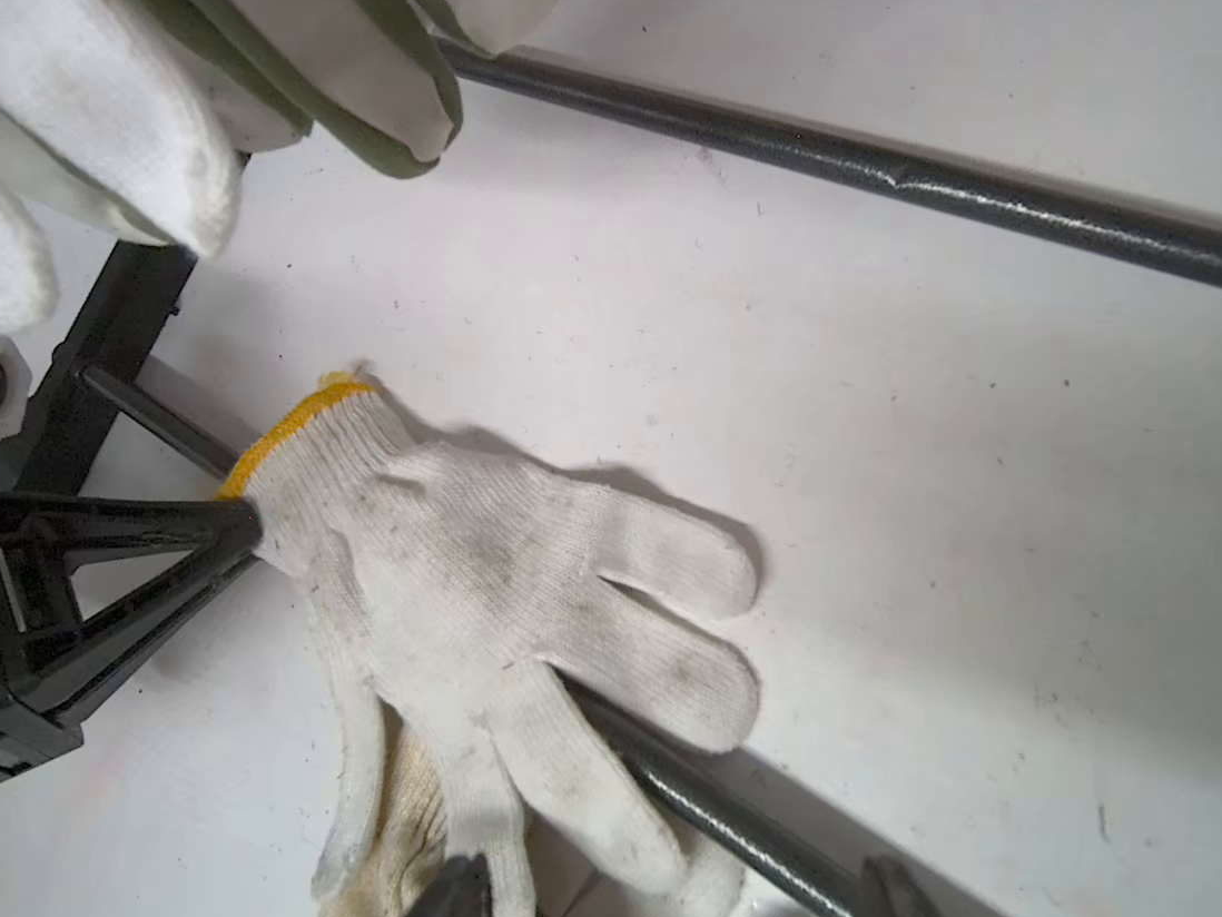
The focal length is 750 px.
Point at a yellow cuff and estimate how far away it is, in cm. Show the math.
Position in the image: (336, 387)
Edges: (223, 482), (355, 379)
Apparent span = sqrt((355 - 223)^2 + (482 - 379)^2) = 167 px
Actual span ≈ 6.2 cm
Depth = focal length * actual span / apparent span = 750 * 6.2 / 167 = 27.8 cm
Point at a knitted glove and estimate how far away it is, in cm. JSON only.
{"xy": [454, 554], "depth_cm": 24.8}
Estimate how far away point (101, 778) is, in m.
0.317
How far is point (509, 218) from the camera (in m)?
0.300
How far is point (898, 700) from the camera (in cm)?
21.3
